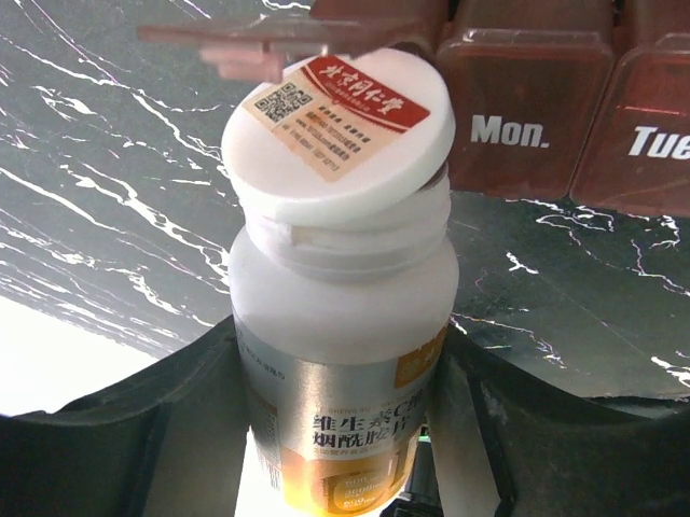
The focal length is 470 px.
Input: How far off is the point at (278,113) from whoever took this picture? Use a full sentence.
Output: The point at (278,113) is at a depth of 8.0cm.
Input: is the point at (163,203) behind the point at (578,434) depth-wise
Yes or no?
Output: Yes
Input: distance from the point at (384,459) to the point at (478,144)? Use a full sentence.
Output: The estimated distance from the point at (478,144) to the point at (384,459) is 7.7cm.
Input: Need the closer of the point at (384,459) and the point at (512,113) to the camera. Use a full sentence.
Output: Between the point at (384,459) and the point at (512,113), the lens is nearest to the point at (512,113).
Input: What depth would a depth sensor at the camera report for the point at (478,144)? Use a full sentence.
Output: Along the camera's viewing axis, the point at (478,144) is 9.3cm out.
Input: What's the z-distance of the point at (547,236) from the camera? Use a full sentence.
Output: From the lens, the point at (547,236) is about 14.9cm away.
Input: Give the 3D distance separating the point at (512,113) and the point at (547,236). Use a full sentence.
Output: The Euclidean distance from the point at (512,113) to the point at (547,236) measures 7.6cm.
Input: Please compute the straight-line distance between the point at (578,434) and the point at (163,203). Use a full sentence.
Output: Between the point at (578,434) and the point at (163,203), the distance is 19.3cm.
